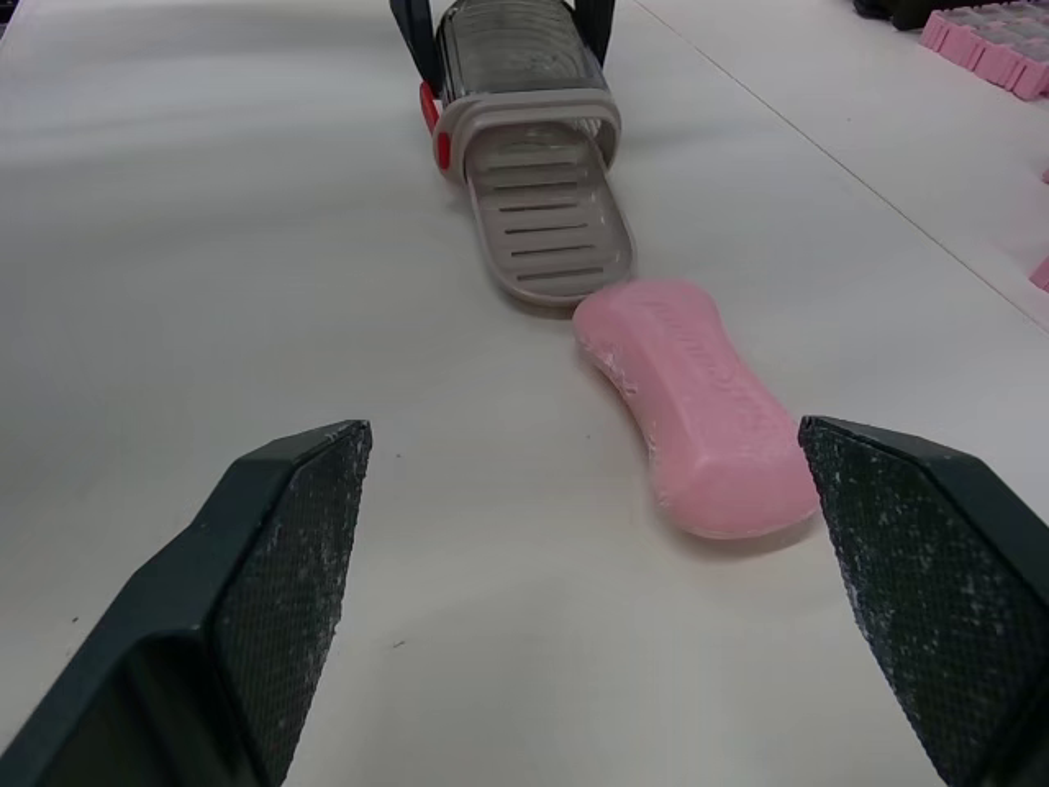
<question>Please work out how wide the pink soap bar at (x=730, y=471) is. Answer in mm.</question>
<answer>37 mm.</answer>
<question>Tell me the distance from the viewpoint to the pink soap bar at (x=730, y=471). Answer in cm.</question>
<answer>16.4 cm.</answer>
